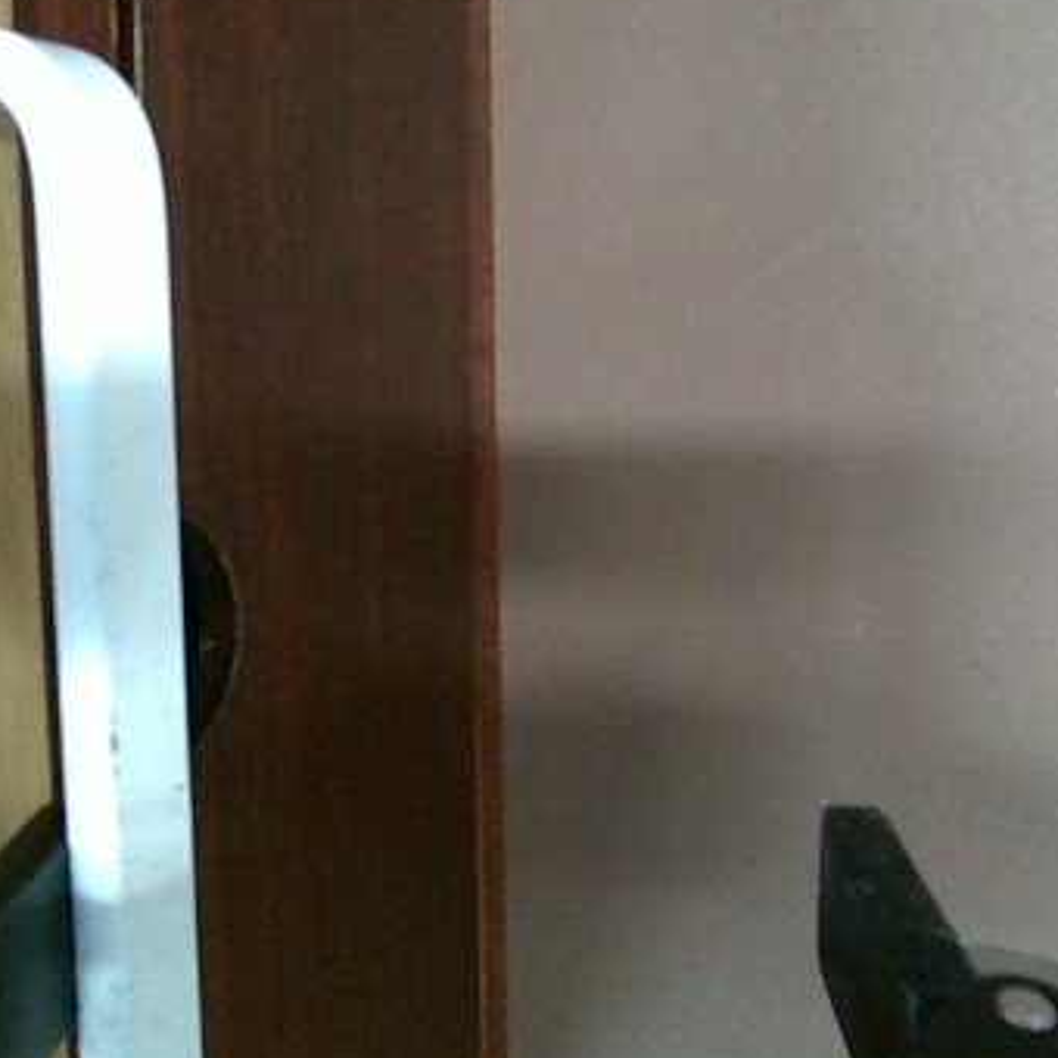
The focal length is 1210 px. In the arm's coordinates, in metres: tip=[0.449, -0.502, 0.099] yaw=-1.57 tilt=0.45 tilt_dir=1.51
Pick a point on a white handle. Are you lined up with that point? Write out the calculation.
White handle: pixel (85, 135)
Spot straight below the gripper: (720, 663)
Error right in the picture ≈ -0.016 m
Error up in the picture ≈ 0.094 m
Picture right, in the arm's axes = (cos(yaw), sin(yaw)) = (cos(-1.57), sin(-1.57)) = (0.001, -1.000)
Picture up, in the arm's axes = (-sin(yaw), cos(yaw)) = (1.000, 0.001)
Move = error right × picture right + error up × picture up = -0.016 × (0.001, -1.000) + 0.094 × (1.000, 0.001) = (0.094, 0.016) m
Goal = tip + move = (0.449, -0.502) + (0.094, 0.016) = (0.543, -0.486) m
Length of the move = √(0.094² + 0.016²) = 0.095 m
Lined up (within 0.02 m)? 0.095 ≥ 0.02, so no
